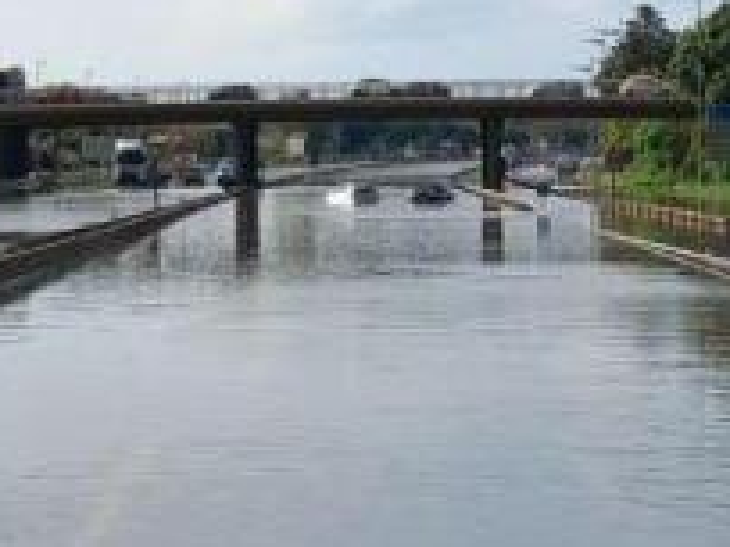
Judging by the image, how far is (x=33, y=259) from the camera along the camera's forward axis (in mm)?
61047

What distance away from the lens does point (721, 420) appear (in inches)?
989

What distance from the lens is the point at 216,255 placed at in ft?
245

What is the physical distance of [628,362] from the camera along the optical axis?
32843mm

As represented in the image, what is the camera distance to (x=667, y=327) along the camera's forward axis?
40.5 m

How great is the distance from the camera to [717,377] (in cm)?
3052

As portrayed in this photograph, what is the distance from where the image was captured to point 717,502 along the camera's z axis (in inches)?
735

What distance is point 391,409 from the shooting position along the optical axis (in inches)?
1029

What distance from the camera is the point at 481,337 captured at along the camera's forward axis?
37775 millimetres
